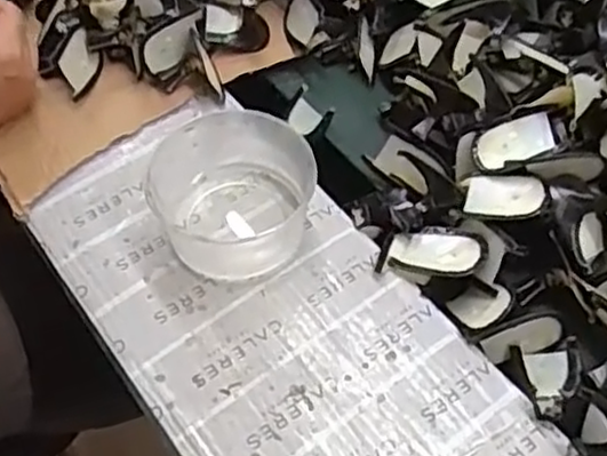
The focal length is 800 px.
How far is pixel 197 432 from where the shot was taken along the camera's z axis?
1.705 ft

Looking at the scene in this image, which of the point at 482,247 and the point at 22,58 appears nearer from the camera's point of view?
the point at 482,247

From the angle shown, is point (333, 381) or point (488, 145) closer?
point (333, 381)

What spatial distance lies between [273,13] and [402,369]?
0.378 meters

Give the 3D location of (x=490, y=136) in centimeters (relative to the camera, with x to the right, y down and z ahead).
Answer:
(14.3, -7.0, 60.3)

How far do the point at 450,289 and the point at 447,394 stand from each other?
0.086m

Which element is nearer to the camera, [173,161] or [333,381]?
[333,381]

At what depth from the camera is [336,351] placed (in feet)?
1.797

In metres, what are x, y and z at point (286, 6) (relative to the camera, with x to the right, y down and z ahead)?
(-0.017, -0.213, 0.756)

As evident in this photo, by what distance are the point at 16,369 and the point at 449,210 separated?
0.403 m

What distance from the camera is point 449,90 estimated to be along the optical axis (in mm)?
602

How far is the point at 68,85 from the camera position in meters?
0.698

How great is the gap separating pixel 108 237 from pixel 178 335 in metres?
0.102

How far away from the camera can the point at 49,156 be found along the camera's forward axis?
64.5cm

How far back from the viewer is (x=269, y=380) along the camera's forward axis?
53.7 centimetres

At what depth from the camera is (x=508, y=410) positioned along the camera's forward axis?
1.709ft

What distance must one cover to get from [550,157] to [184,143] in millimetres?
269

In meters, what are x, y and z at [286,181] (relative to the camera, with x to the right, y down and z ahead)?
(-0.014, -0.038, 0.637)

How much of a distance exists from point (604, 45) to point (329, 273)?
29.3cm

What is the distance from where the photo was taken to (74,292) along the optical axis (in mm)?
586

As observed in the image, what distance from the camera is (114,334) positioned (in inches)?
22.26
